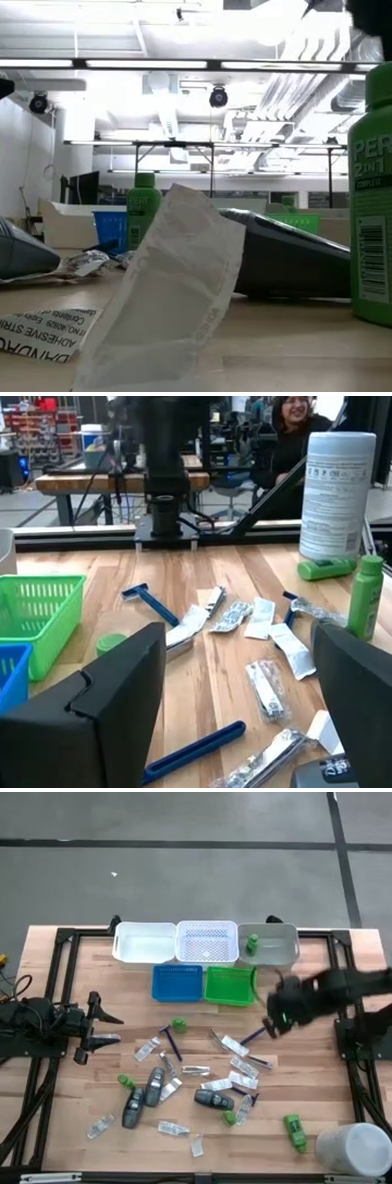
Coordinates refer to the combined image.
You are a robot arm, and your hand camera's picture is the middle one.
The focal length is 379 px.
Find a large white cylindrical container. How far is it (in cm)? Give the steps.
Position in the image: (336, 495)
Edge pixels: (304, 492), (366, 499)
Size in the image = √((366 - 304)² + (499 - 492)²) = 62 px
Physical size ≈ 10.6 cm
Depth = focal length × physical size / size in the image = 379 × 10.6 / 62 = 64.8 cm
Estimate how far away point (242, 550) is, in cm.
72.3
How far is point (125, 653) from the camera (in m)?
0.084
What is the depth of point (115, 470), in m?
1.691
